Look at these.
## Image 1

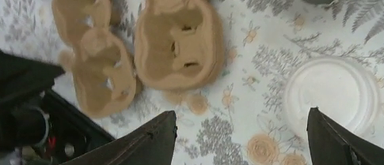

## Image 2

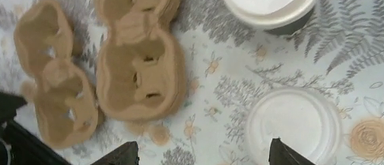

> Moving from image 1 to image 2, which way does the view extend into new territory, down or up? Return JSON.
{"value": "up"}
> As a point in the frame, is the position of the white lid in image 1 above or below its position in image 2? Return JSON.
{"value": "above"}
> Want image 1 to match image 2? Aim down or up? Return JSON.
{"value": "up"}
